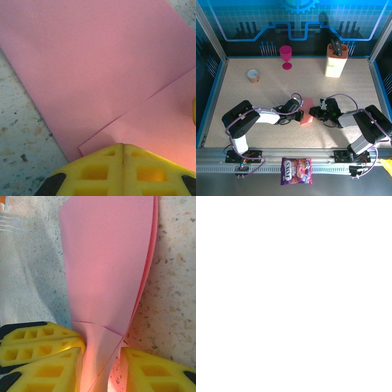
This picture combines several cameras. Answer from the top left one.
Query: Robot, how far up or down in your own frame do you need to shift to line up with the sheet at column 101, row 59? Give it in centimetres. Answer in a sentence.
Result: You need 4.1 centimetres up.
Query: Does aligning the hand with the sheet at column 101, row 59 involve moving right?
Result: No
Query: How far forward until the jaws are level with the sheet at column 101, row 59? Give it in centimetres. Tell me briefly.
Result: 2.8 centimetres.
